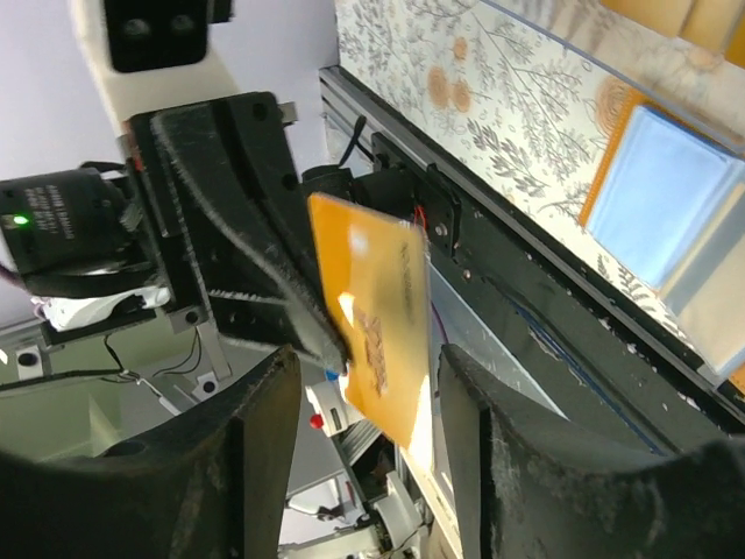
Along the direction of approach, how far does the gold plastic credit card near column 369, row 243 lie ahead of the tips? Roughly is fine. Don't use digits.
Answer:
two centimetres
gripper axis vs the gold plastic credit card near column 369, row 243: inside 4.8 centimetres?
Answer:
yes
